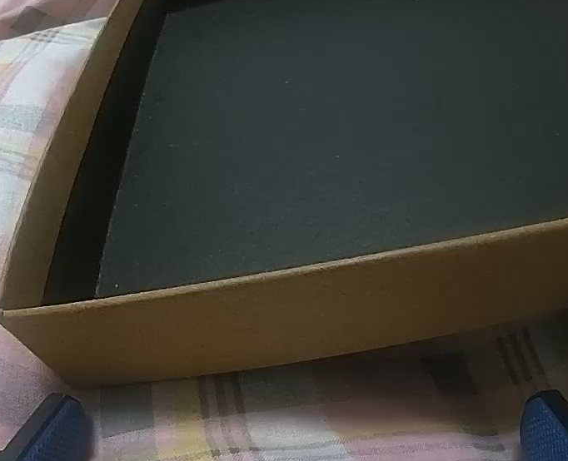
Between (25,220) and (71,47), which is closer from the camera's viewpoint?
(25,220)

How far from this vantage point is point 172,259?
137 millimetres

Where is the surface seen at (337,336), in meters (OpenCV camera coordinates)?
(0.010, 0.021, 0.098)

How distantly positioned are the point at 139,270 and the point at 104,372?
0.120ft

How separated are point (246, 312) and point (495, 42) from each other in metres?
0.147

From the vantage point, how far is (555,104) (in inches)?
5.74

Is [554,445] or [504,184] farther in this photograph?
[504,184]

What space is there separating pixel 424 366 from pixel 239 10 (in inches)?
7.47

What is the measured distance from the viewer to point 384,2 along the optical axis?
0.207 m

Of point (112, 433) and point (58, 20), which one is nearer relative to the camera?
point (112, 433)

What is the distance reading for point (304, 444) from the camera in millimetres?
95

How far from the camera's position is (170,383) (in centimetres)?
11.4

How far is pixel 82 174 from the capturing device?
0.144 meters

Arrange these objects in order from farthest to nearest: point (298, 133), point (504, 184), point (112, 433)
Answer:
point (298, 133) → point (504, 184) → point (112, 433)

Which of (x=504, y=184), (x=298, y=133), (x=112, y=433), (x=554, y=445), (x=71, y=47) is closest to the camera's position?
(x=554, y=445)

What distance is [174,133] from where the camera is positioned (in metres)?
0.176

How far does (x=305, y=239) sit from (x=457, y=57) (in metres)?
0.095

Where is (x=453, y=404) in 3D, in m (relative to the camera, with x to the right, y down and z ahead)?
(0.037, 0.038, 0.103)

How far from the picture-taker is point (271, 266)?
5.04 inches

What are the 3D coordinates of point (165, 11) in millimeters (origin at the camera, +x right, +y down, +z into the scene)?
(-64, -116, 248)

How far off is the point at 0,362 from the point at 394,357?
0.092 metres

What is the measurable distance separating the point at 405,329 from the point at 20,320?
0.258 ft

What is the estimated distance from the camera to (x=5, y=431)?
9.5cm
